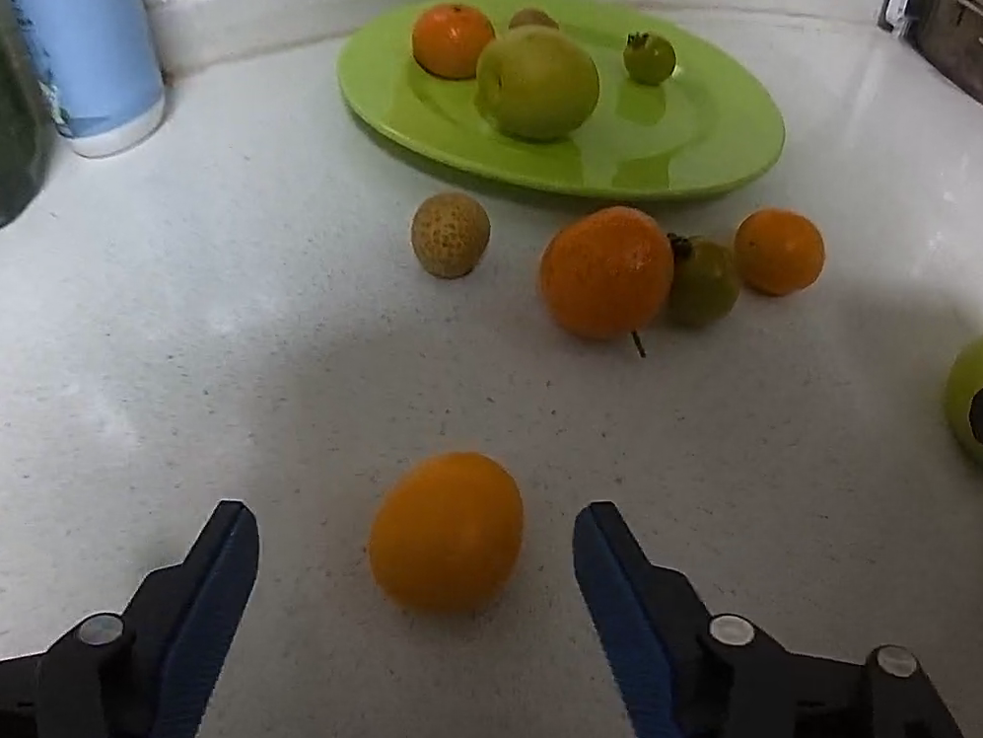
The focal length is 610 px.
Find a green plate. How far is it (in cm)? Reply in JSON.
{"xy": [704, 133], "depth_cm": 25.3}
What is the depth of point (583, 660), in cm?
12.8
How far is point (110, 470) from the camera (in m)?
0.161
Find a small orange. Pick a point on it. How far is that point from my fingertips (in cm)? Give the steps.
Where the fingertips would meet: pixel (414, 515), depth: about 13.1 cm
Small orange: pixel (447, 530), depth: about 12.0 cm
Forward = object depth - fingertip depth = 12.0 - 13.1 = -1.1 cm
Right of the fingertips: about 0.7 cm
Down from the fingertips: about 0.1 cm
Distance = sqrt(forward^2 + right^2 + down^2) = sqrt((-1.1)^2 + 0.7^2 + 0.1^2) = 1.3 cm
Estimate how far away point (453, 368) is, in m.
0.182
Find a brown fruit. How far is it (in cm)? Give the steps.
Location: (452, 227)
Edge pixels: (450, 192), (450, 278)
Size in pixels = 278 - 192 = 86 px
True size: about 2.8 cm
Distance = focal length * true size / size in pixels = 610 * 2.8 / 86 = 19.9 cm
